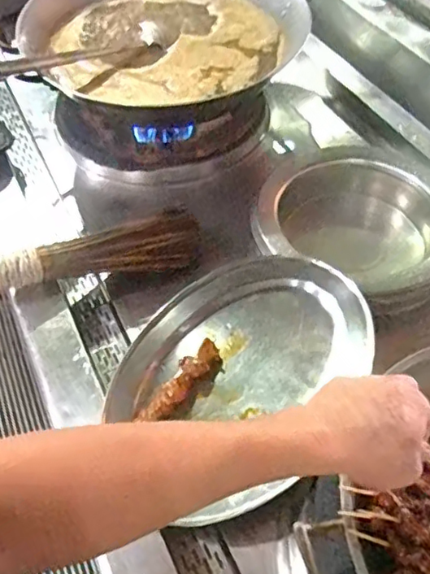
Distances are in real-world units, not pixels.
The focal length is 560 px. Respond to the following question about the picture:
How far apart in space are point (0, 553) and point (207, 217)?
2.018ft

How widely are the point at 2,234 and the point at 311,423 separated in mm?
658

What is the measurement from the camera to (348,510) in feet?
1.655

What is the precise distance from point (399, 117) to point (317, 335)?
51.3 cm

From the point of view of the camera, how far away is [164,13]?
1.002 meters

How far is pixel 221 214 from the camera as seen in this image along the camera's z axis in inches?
35.51

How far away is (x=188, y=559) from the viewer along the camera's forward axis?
23.56 inches

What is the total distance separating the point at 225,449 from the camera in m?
0.385

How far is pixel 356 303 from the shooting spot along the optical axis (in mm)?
714

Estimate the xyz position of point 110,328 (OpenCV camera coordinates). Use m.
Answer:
(-0.144, 0.058, 0.776)

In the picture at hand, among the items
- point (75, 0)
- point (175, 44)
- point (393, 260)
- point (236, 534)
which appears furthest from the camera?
point (75, 0)

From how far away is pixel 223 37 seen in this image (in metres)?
0.975

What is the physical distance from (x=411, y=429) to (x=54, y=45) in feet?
2.784

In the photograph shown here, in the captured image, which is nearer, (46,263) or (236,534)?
(236,534)

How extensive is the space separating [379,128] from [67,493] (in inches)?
35.02

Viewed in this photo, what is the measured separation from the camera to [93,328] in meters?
0.777

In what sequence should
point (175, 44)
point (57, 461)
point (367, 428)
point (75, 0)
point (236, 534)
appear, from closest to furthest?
point (57, 461), point (367, 428), point (236, 534), point (175, 44), point (75, 0)

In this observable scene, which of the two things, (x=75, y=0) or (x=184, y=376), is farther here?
(x=75, y=0)

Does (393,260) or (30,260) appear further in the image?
(393,260)

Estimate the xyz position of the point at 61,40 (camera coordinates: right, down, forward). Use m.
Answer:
(-0.266, -0.428, 0.954)

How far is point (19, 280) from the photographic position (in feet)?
2.384

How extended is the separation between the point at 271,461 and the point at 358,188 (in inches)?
23.28

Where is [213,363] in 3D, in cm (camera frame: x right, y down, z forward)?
(-0.2, 9.4, 69.2)
